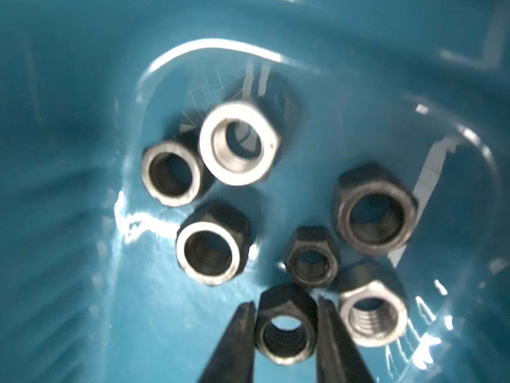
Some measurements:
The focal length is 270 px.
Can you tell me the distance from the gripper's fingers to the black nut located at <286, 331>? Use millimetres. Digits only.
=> 6
